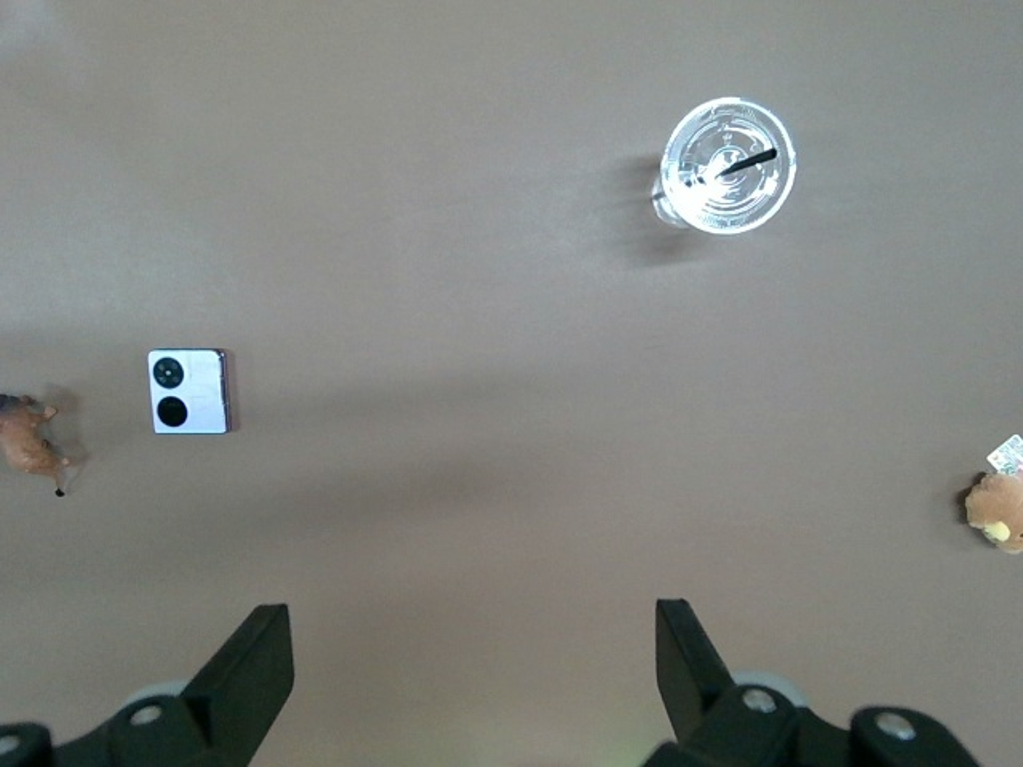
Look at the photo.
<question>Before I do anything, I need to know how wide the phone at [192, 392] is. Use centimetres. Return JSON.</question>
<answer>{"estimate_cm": 8.3}</answer>
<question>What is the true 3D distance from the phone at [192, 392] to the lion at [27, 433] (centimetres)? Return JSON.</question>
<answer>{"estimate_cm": 17.5}</answer>
